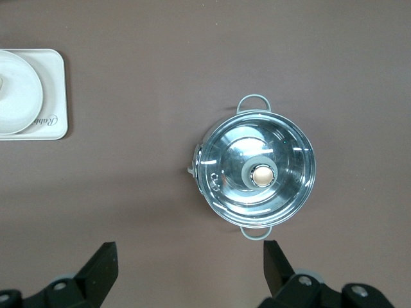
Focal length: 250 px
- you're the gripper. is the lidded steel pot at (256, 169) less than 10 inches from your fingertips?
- No.
